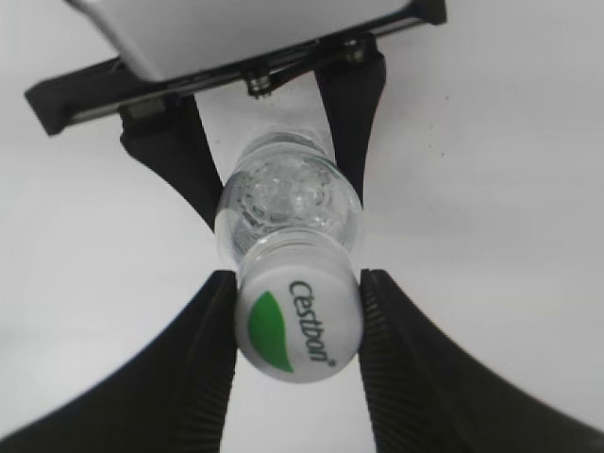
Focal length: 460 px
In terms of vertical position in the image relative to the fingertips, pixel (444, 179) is further up.
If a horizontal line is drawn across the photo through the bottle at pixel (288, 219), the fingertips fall below it.
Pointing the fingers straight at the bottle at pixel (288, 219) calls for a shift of 0.1 in left and 0.2 in up.
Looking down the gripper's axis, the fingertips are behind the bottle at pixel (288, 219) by 1.6 in.
